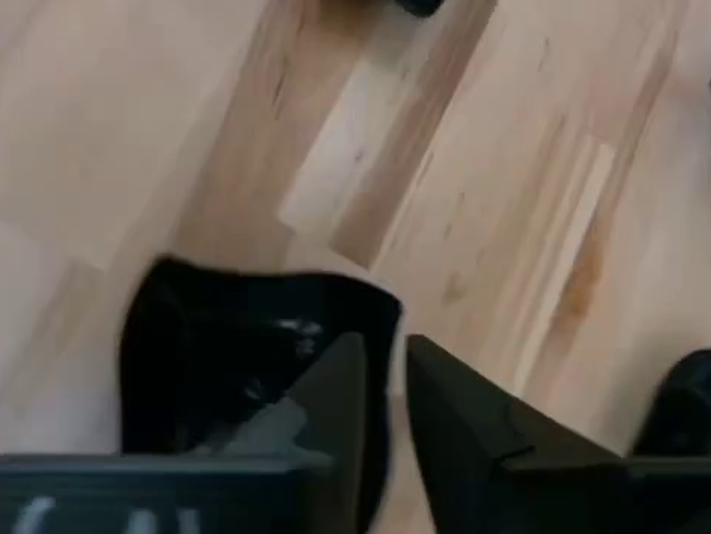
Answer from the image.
Input: Whether the square plate at (245, 354) is to the gripper's right.
1) No 2) Yes
Output: 1) No
Input: From the tips of the fingers, how far forward along the approach axis is the square plate at (245, 354)?
1) 8.8 cm 2) 6.3 cm 3) 4.4 cm 4) 3.1 cm
Output: 2) 6.3 cm
